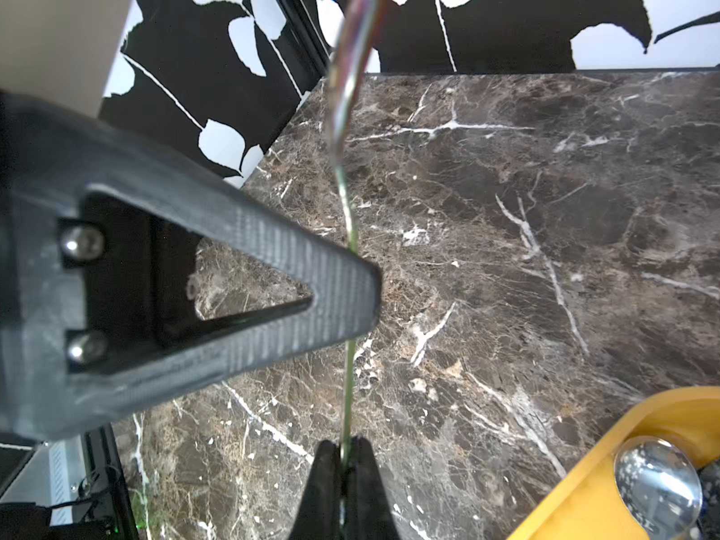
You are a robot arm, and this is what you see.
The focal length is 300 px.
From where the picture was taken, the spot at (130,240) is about 6.9cm away.
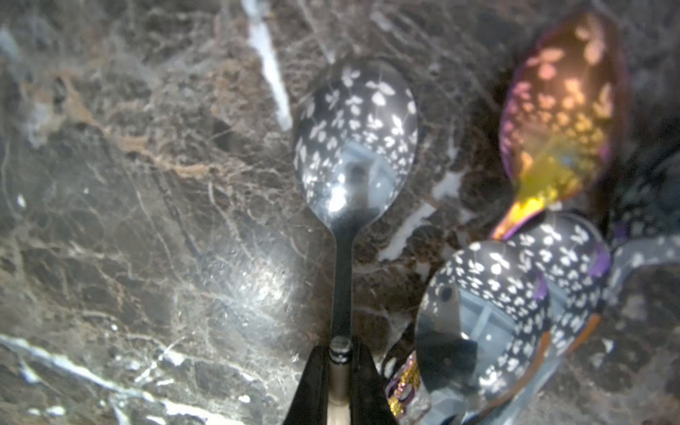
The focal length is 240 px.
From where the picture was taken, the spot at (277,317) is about 9.6cm away.
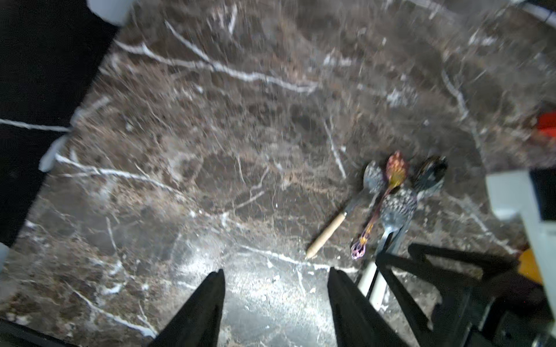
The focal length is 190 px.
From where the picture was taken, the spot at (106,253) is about 25.3cm away.
